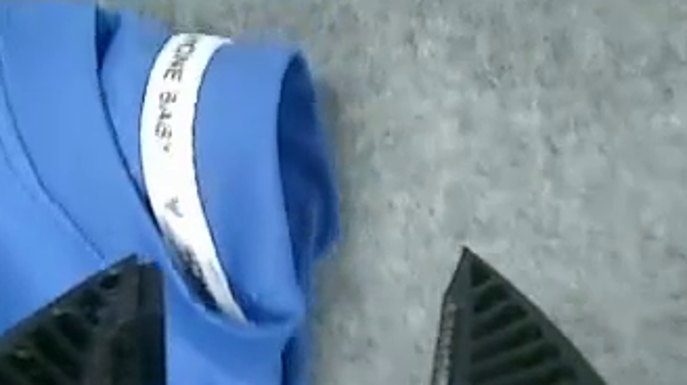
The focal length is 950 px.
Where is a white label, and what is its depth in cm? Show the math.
Location: (179, 160)
Endpoints: (181, 34), (194, 278)
Size in pixels = sqrt((194 - 181)^2 + (278 - 34)^2) = 244 px
Real size ≈ 5.2 cm
Depth = focal length * real size / size in pixels = 950 * 5.2 / 244 = 20.2 cm
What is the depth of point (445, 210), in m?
0.223
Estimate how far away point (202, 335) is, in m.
0.212
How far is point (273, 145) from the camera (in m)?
0.197
